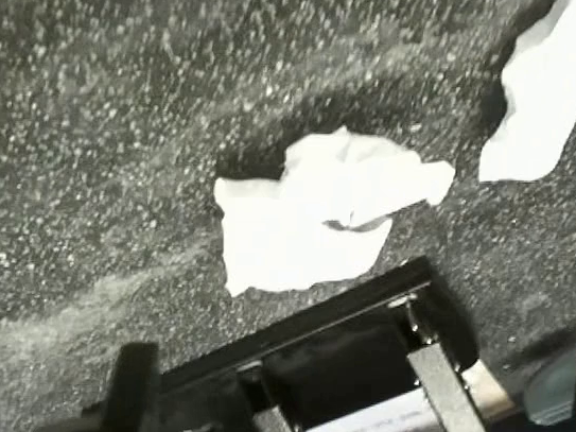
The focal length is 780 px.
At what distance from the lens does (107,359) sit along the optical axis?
19.25 inches

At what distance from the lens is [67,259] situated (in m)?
0.40

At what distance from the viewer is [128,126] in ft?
1.09

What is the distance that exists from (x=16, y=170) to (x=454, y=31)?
0.20 meters

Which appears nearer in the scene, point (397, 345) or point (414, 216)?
point (414, 216)

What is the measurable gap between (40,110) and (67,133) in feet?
0.06

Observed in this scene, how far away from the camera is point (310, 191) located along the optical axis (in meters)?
0.34

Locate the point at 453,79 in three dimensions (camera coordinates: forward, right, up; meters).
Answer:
(0.357, 0.073, 0.060)

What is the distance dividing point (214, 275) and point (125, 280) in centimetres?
5.0

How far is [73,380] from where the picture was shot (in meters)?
0.50

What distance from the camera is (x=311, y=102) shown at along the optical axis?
13.70 inches

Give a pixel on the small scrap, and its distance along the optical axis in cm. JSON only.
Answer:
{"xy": [314, 224], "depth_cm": 34.2}

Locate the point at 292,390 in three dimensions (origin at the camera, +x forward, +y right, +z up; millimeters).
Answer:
(518, 2, -117)

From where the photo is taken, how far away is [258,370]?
0.51 m

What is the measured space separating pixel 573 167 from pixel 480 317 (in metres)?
0.15

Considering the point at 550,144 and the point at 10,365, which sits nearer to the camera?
the point at 550,144

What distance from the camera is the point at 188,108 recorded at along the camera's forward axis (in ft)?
1.10

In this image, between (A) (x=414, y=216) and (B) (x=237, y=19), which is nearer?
(B) (x=237, y=19)
